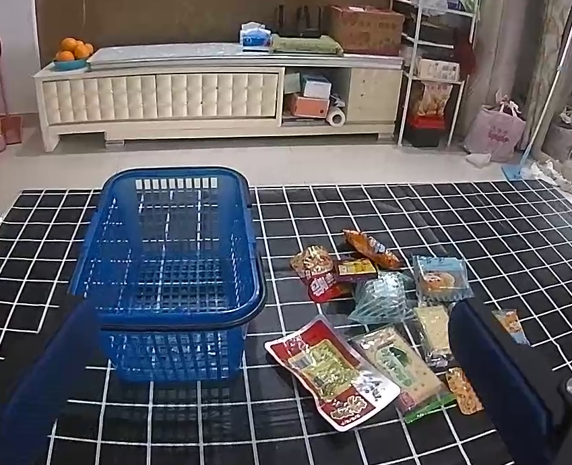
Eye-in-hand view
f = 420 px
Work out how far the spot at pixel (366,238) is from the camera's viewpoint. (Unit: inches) 24.2 inches
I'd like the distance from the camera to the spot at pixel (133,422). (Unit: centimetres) 37.3 centimetres
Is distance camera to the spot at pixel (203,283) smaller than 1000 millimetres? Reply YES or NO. YES
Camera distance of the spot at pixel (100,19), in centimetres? 175.6 centimetres
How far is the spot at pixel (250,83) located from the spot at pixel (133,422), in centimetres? 163.6 centimetres
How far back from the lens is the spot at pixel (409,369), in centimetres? 43.9 centimetres
